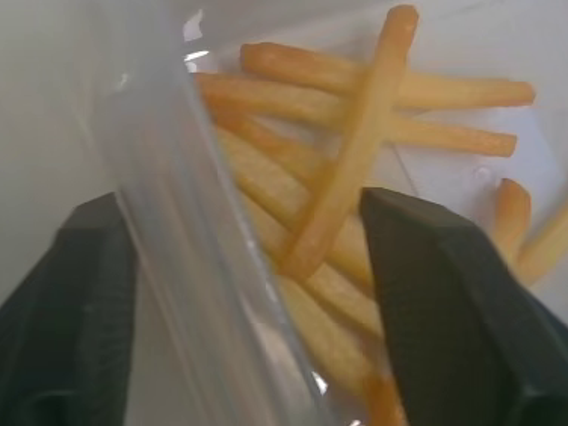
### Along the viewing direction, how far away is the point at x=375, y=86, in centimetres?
Around 13.8cm.

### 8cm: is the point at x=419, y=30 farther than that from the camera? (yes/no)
yes

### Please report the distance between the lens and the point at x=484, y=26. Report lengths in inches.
6.8in.

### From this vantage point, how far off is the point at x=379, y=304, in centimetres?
It's about 9.6cm away.

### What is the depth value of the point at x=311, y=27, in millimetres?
The camera is 157mm from the point at x=311, y=27.

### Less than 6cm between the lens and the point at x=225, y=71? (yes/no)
no

